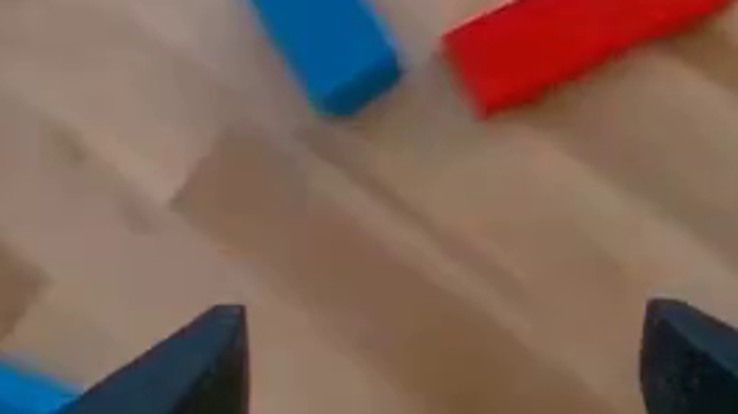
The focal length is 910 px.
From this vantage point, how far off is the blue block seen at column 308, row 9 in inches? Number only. 10.9
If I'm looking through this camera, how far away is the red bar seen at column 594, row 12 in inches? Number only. 11.0
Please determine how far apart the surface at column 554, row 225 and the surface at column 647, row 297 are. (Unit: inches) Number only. 1.4
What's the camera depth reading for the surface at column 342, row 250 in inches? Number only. 11.8
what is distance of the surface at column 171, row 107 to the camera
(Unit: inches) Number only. 12.3
